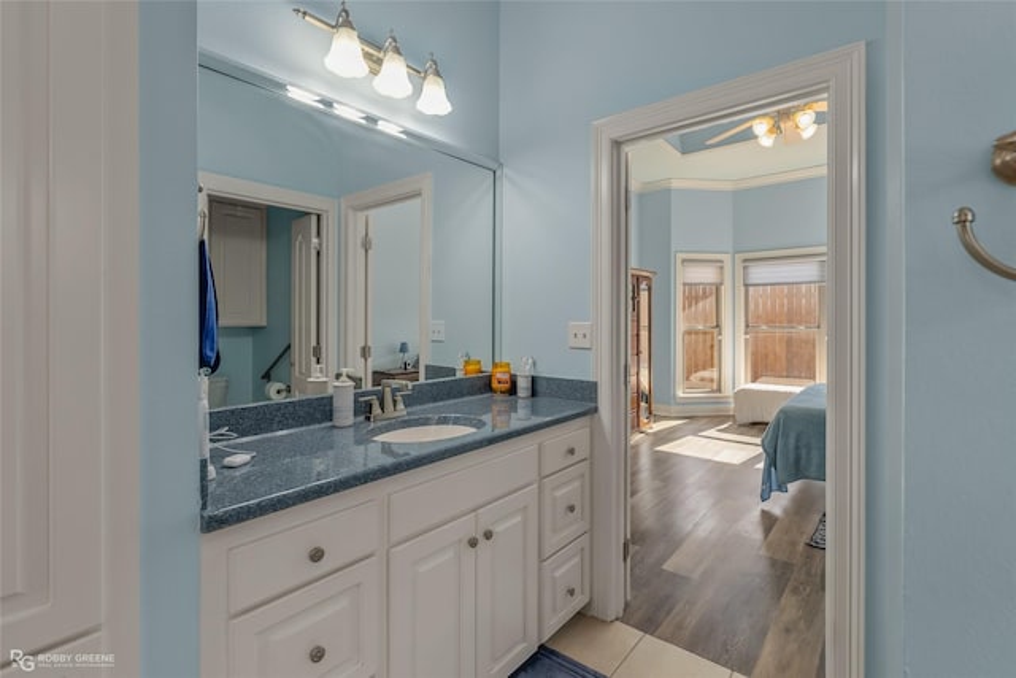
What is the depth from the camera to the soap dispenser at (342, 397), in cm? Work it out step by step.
Opposite edges: (343, 368), (343, 427)
Actual size across the line of sight: about 20.4 cm
Size in pixels = 427 - 368 = 59 px
Focal length: about 470 px
Depth = focal length * actual size / size in pixels = 470 * 20.4 / 59 = 162.5 cm
